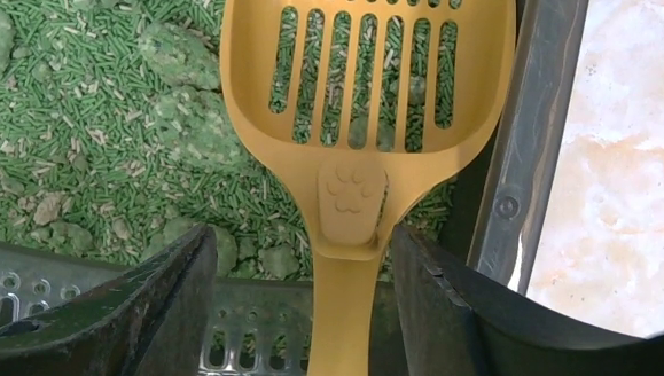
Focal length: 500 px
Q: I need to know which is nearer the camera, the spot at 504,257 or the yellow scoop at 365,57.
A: the spot at 504,257
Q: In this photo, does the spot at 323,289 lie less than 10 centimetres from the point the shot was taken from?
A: no
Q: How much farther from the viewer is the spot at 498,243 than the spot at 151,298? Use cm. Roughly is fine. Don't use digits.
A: six centimetres
